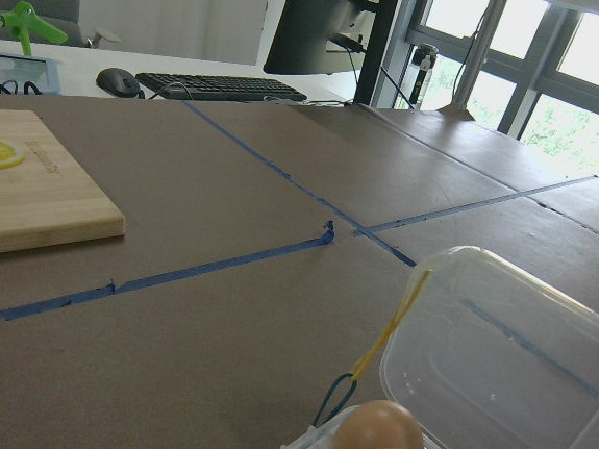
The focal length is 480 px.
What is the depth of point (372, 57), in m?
1.093
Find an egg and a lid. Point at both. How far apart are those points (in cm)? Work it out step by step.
Egg: pixel (380, 424), depth ≈ 21.3 cm
Lid: pixel (531, 388), depth ≈ 21.6 cm
Gap in the image plane ≈ 6.9 cm
Depth gap = 21.6 - 21.3 = 0.3 cm
Total distance = √(gap in the image plane² + depth gap²) = √(6.9² + 0.3²) = 6.9 cm
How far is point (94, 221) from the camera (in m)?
0.370
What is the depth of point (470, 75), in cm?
121.7
